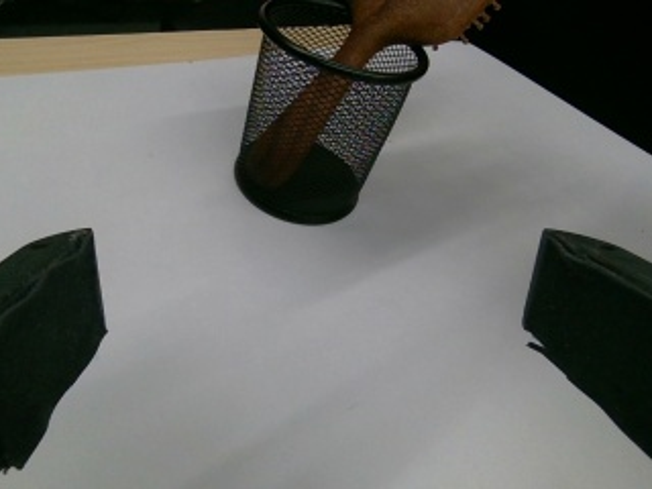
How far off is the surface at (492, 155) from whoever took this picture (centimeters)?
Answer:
39.3 cm
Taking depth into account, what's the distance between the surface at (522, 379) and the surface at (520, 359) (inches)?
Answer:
0.5 in
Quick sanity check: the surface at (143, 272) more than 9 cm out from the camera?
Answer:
yes
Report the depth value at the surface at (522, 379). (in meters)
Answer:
0.234 m
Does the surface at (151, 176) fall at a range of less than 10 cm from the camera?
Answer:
no
